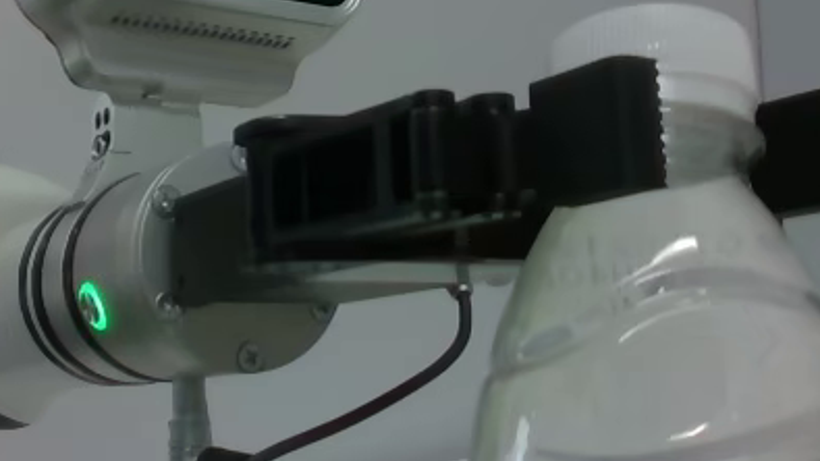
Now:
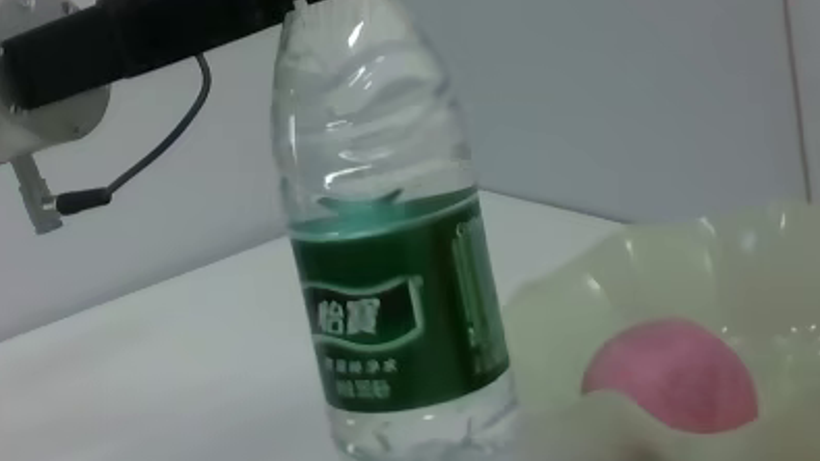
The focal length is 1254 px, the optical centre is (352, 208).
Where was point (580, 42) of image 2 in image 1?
out of view
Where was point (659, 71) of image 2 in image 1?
out of view
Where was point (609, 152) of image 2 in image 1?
out of view
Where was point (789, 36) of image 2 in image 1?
out of view
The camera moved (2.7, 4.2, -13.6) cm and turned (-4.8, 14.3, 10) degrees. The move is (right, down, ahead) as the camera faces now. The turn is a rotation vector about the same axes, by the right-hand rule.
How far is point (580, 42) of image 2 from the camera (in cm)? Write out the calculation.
Same point in image 1: out of view, so can't triangulate
Depth by eye ≈ 78.1 cm
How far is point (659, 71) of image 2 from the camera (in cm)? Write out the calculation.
Same point in image 1: out of view, so can't triangulate
Depth by eye ≈ 72.4 cm
